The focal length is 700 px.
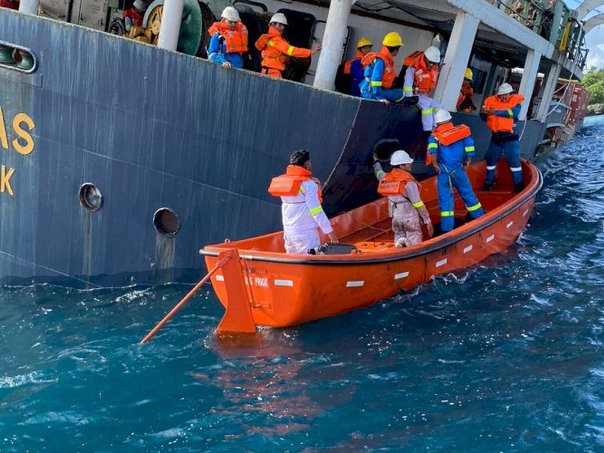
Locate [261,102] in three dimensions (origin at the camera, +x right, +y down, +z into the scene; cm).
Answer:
(-42, -129, 732)

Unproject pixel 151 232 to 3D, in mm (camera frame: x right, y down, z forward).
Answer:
(-1696, 67, 7928)

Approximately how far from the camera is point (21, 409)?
17.2ft

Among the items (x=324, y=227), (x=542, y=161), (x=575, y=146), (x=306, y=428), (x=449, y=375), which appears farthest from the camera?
(x=575, y=146)

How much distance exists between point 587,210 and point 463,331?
7184 mm

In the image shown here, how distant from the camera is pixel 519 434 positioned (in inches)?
192

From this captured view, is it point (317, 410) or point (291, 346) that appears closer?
point (317, 410)

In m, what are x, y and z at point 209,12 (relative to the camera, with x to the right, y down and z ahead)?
(-1.18, -2.74, 8.96)

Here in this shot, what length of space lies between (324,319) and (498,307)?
1.91m

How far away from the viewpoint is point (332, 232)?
23.0 ft

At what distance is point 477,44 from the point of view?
42.3ft

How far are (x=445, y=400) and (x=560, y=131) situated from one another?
63.2 ft

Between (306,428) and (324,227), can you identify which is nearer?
(306,428)

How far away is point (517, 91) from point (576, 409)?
47.0 ft

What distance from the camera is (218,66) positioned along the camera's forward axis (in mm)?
7268

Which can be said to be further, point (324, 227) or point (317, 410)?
point (324, 227)

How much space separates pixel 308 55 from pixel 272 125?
98 centimetres

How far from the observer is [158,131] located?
25.0 feet

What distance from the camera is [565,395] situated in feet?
17.8

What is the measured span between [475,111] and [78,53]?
324 inches

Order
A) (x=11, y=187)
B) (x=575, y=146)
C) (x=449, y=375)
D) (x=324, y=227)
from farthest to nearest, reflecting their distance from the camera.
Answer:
(x=575, y=146), (x=11, y=187), (x=324, y=227), (x=449, y=375)

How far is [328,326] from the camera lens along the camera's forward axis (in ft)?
22.4

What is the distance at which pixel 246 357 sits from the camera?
613cm
